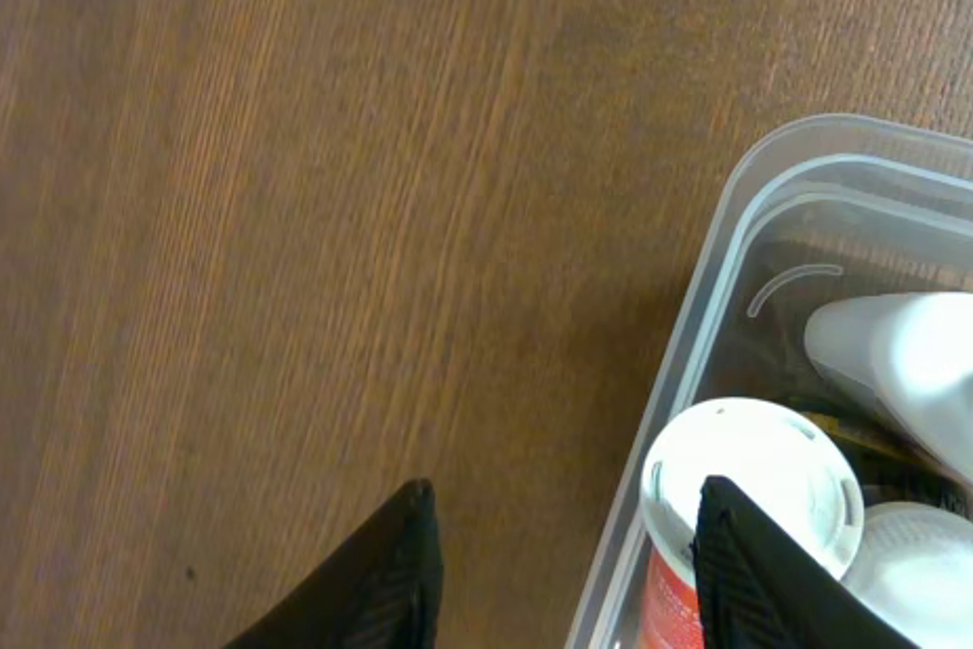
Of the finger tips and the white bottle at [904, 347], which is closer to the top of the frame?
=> The white bottle at [904, 347] is closer to the top edge than the finger tips.
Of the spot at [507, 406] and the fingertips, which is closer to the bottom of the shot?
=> The fingertips are closer to the bottom edge than the spot at [507, 406].
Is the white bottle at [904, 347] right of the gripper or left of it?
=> Easy: right.
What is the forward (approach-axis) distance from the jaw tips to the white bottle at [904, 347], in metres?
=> About 0.026 metres.
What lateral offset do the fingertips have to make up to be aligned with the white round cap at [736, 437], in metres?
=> That's 0.028 metres right.
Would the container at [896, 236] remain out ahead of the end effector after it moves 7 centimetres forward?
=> Yes.
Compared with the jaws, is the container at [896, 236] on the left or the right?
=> Pretty sure it's right.
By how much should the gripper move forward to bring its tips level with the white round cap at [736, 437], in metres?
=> 0.019 metres forward.
